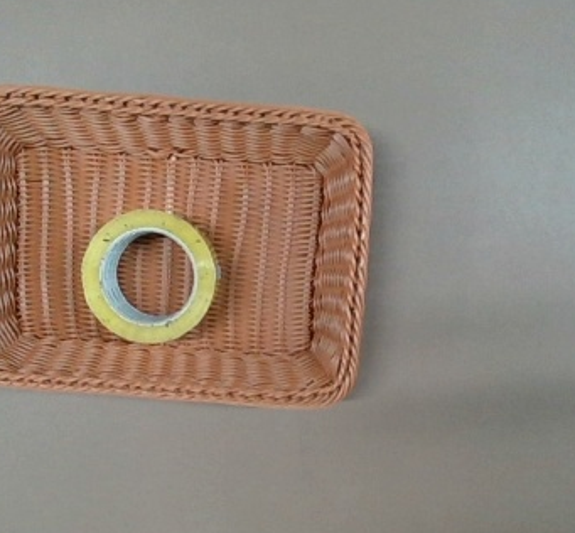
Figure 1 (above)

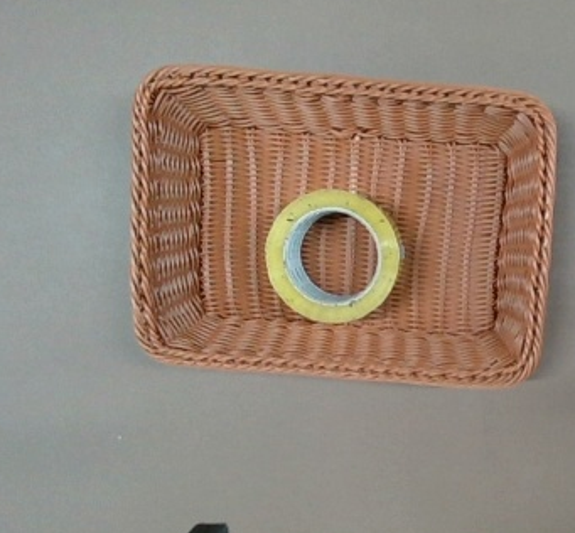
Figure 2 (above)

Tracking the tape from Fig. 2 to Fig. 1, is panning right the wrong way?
Yes.
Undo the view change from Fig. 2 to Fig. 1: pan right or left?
Left.
